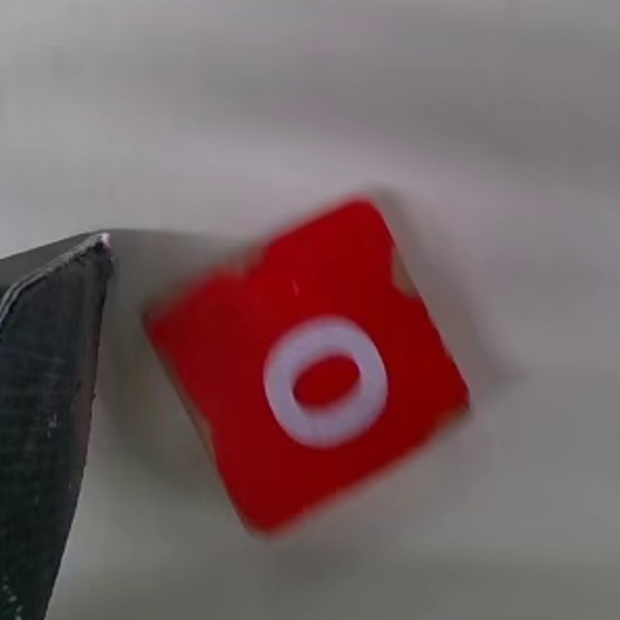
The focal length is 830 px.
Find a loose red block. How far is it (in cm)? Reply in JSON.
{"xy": [307, 389], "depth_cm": 9.6}
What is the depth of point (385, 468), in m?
0.096
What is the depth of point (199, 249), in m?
0.102
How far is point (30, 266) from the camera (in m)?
0.081
